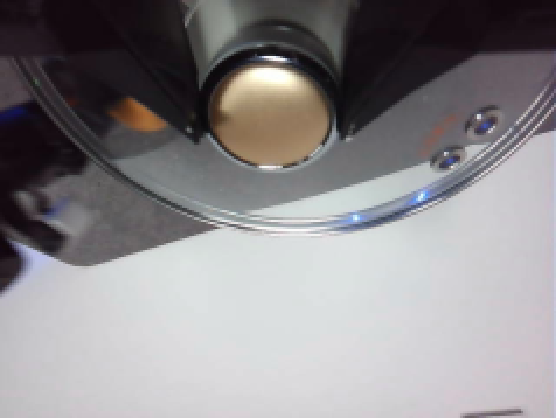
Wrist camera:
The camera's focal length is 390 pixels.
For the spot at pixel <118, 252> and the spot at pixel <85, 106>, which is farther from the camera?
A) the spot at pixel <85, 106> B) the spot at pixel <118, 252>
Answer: B
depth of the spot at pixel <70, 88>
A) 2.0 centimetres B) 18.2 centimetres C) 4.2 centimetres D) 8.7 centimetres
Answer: B
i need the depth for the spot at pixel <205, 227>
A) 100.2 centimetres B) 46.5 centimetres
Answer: A
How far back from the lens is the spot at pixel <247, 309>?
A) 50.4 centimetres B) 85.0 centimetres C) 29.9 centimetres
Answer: B
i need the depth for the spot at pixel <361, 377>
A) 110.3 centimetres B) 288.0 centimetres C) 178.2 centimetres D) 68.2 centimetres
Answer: D
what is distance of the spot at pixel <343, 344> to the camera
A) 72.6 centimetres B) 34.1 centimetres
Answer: A
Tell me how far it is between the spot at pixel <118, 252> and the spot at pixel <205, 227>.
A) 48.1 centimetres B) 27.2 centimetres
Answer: B
